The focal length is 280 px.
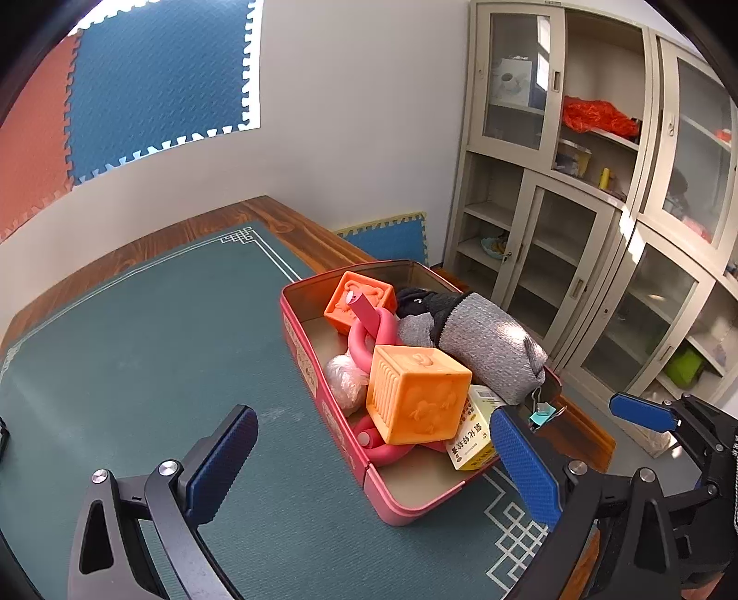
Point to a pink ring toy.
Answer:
(369,333)

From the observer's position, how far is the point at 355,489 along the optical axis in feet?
0.648

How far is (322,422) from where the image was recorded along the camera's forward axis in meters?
0.243

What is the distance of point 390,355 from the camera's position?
0.198 meters

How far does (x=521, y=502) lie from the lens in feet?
0.598

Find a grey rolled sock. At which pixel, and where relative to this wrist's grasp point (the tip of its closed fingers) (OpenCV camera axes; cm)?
[488, 351], offset (8.8, -1.4, 7.2)

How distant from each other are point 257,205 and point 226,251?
0.295 meters

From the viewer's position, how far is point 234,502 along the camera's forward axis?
17.6cm

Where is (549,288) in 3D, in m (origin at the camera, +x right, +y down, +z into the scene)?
(0.930, -0.188, 1.286)

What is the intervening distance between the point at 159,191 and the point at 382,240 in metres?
0.889

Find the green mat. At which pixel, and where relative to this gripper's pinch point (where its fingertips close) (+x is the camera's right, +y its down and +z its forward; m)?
[139, 346], offset (-0.316, -0.004, 0.158)

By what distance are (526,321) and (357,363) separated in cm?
142.3

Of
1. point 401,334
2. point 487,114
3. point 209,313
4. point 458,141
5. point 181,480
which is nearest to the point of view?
point 181,480

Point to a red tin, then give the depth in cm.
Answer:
(318, 383), 22.3 cm

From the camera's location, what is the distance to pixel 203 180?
63.6 centimetres

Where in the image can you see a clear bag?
(344, 381)

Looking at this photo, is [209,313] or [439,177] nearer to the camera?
[209,313]

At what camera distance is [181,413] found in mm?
230

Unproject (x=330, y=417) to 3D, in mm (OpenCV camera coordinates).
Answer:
(-34, 74, 215)

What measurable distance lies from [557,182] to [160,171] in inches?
55.31

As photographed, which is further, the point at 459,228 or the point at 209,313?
the point at 459,228

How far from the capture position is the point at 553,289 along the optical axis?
1279 mm
